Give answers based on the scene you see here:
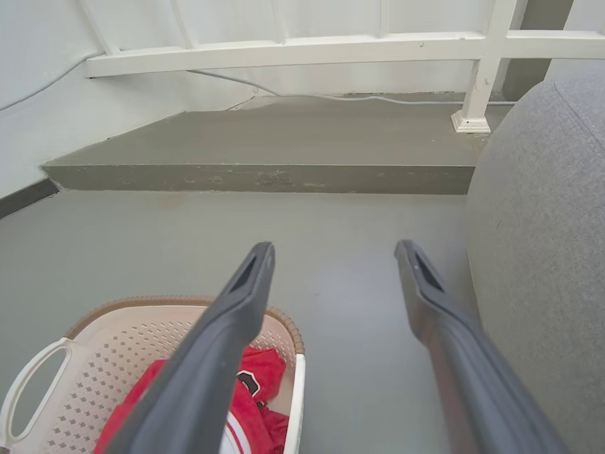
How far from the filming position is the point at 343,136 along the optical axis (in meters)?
0.697

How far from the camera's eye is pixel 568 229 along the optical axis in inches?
8.09

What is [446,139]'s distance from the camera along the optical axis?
25.15 inches

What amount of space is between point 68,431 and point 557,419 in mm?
469

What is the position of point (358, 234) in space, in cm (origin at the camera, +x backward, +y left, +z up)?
(-58.4, -10.9, -1.5)

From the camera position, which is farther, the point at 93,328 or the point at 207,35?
the point at 207,35

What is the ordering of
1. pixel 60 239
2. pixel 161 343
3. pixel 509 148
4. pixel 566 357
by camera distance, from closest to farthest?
pixel 566 357 → pixel 509 148 → pixel 161 343 → pixel 60 239

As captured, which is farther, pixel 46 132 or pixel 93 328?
pixel 46 132

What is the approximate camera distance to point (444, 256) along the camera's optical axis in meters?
0.524

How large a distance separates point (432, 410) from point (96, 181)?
33.64 inches

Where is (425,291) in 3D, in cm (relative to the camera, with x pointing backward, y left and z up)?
(-8.2, -3.4, -1.7)

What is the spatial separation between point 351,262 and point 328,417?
242 millimetres

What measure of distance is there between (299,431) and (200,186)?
0.593 meters

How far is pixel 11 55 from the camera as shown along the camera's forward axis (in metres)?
0.629

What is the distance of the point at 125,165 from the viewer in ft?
2.394

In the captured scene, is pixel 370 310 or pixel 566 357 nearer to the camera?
pixel 566 357

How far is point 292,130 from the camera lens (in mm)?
746

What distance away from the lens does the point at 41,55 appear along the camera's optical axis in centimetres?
65.6

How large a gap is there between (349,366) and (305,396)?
7.1cm

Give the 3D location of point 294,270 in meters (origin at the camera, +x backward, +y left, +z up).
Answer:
(-0.550, 0.012, -0.077)

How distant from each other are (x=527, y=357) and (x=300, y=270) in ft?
1.213

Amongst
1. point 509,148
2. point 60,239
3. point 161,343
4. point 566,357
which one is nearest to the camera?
point 566,357

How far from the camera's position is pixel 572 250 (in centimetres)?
19.7
